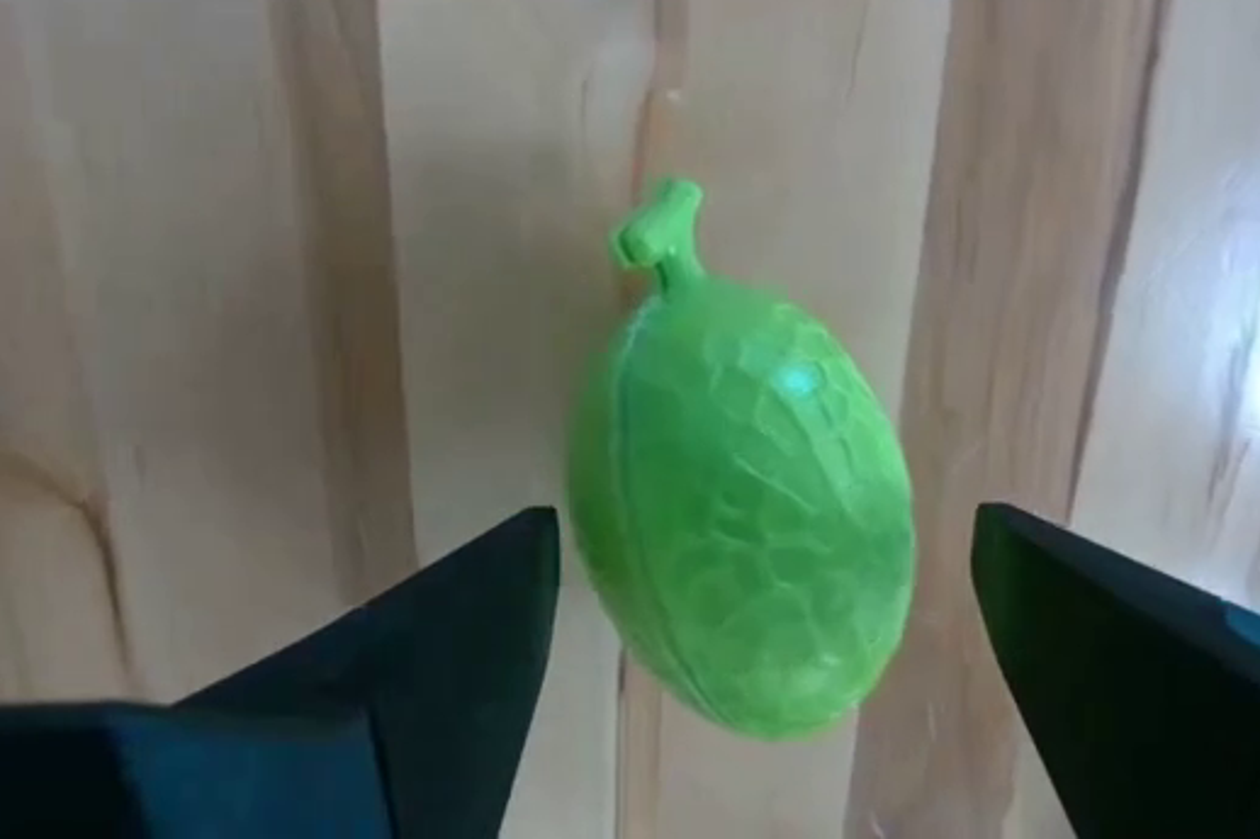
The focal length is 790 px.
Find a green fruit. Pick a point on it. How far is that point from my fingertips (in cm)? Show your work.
Where the fingertips would meet: pixel (771, 539), depth ≈ 10.9 cm
Green fruit: pixel (738, 470), depth ≈ 9.5 cm
Ahead = object depth − fingertip depth = 9.5 − 10.9 = -1.4 cm
Right of the fingertips ≈ -0.5 cm
Down from the fingertips ≈ -1.1 cm
Straight-line distance = √(ahead² + right² + down²) = √((-1.4)² + (-0.5)² + (-1.1)²) = 1.8 cm
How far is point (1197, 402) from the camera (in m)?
0.17
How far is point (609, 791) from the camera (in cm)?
16.1
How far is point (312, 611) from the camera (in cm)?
13.4
